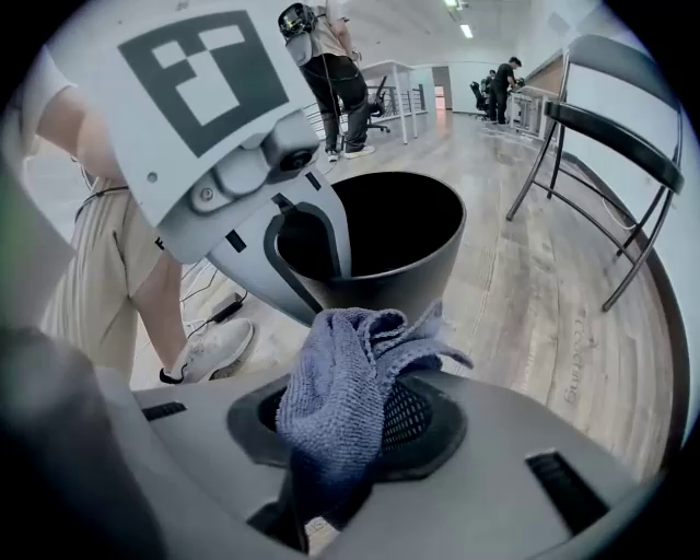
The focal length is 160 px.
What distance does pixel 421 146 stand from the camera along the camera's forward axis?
1.192 metres

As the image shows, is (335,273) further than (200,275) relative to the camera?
No

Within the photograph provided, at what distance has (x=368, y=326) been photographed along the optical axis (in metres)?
0.093

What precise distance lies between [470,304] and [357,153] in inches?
66.64

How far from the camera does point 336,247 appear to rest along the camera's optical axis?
12.7 cm

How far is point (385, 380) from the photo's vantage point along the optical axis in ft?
0.229

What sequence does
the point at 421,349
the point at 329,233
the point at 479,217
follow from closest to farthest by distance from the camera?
1. the point at 421,349
2. the point at 329,233
3. the point at 479,217

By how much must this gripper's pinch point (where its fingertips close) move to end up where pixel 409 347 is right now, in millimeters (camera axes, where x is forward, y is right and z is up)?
(-27, 39, 17)

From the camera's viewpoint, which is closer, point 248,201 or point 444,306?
point 248,201

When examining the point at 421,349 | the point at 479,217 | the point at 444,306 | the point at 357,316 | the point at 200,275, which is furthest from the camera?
the point at 200,275

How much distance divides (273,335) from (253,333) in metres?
0.074

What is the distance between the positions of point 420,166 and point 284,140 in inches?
44.52

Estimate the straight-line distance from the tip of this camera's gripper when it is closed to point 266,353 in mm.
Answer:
359

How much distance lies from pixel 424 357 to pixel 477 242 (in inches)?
20.15

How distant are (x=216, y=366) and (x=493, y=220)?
3.227ft

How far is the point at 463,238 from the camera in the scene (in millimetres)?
440

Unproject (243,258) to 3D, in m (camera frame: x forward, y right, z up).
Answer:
(0.081, -0.057, 0.010)

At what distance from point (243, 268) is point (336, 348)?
0.066 metres

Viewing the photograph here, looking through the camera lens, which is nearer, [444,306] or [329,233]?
[329,233]

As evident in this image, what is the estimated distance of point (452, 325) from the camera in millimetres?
307

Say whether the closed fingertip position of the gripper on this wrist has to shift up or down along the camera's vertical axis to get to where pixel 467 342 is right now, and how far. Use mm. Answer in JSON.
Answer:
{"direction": "down", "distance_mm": 79}

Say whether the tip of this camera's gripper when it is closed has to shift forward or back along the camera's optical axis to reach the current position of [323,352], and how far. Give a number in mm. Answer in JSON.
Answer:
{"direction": "back", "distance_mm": 26}

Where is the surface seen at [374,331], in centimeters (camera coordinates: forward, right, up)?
(9.4, 1.5, -3.2)

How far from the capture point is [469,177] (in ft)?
2.220

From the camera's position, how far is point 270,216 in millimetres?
88

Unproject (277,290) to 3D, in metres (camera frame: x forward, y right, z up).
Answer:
(0.097, -0.044, -0.008)

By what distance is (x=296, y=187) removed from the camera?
0.098 m
